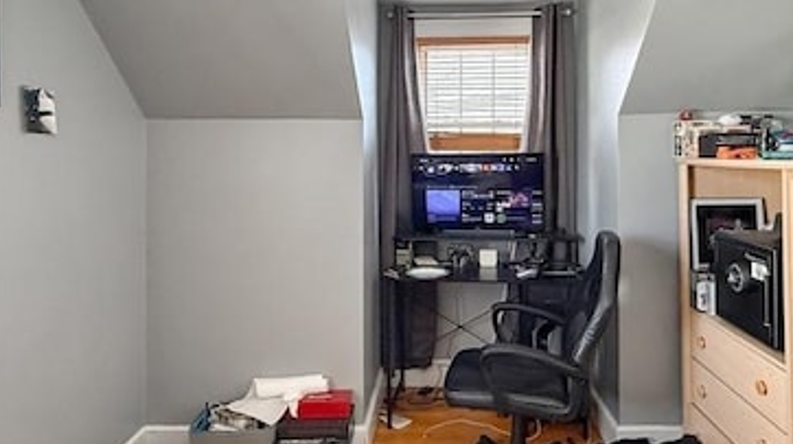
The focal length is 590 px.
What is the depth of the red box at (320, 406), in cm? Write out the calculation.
Edge pixels: (296, 404), (354, 403)
Actual span ≈ 25.6 cm
Span in the image = √((354 - 296)² + (404 - 403)²) = 58 px
Depth = focal length × actual span / span in the image = 590 × 25.6 / 58 = 260.4 cm
